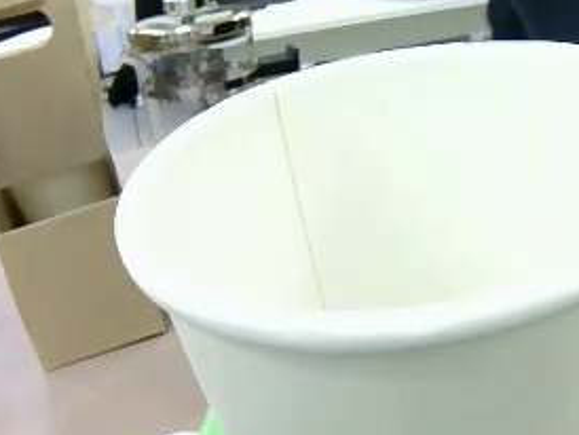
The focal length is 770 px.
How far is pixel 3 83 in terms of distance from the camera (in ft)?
1.552

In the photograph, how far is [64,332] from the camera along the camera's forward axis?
452mm

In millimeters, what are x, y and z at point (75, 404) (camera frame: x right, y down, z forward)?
(-123, 104, 416)

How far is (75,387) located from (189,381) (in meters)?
0.070

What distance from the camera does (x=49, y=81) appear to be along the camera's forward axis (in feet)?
1.592

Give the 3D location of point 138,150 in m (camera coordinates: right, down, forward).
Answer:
(-0.165, -0.070, 0.827)

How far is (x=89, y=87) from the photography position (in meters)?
0.499

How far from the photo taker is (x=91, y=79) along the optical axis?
49.8 cm

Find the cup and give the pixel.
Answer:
(427, 319)

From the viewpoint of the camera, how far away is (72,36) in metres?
0.473

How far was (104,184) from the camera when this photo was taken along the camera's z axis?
0.534 meters

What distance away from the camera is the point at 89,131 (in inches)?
20.02

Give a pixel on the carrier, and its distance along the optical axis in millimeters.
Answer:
(49,169), 507 millimeters
